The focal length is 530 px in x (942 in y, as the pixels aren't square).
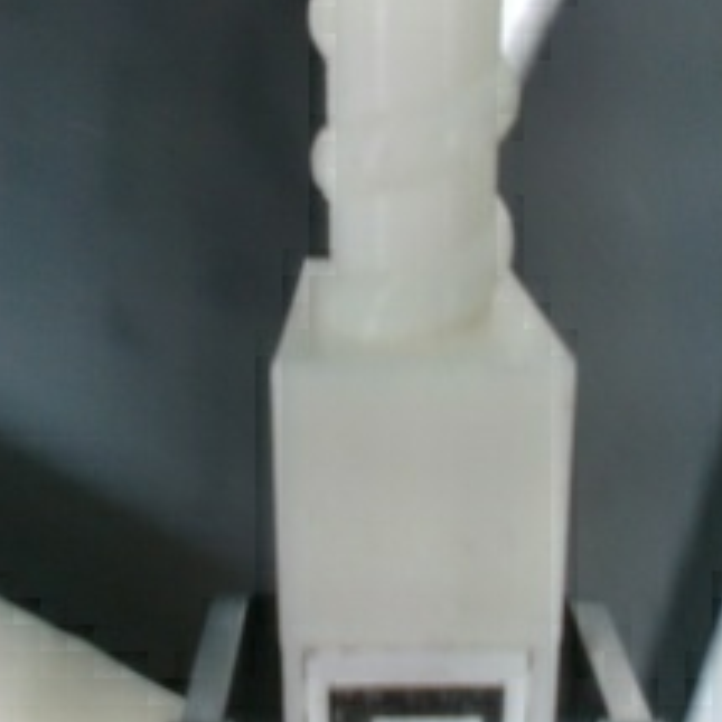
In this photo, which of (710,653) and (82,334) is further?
(710,653)

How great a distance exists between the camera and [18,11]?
5.45 inches

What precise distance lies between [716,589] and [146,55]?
198 millimetres

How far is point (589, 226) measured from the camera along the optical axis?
0.153m

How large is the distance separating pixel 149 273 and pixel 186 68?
0.111 feet

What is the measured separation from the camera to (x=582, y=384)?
16.0cm

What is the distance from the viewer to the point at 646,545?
0.559ft

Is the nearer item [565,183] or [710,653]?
[565,183]

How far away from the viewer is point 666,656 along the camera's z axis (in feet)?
0.583

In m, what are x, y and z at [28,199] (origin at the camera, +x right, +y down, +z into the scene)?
(-0.091, -0.025, 0.147)

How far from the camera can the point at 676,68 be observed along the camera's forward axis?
146mm

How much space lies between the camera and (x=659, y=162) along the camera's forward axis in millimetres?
151

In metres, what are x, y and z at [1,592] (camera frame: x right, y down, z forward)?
(-0.111, 0.040, 0.166)

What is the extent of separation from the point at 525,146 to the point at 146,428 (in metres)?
0.119

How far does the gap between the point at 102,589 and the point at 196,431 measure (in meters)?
0.043

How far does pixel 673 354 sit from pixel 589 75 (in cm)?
5.5

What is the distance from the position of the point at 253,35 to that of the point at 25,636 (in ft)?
0.396

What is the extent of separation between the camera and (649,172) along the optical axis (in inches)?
5.94

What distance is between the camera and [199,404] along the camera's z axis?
0.519 feet

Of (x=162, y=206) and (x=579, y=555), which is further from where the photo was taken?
(x=579, y=555)

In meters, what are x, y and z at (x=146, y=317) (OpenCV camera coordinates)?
(-0.062, -0.007, 0.153)
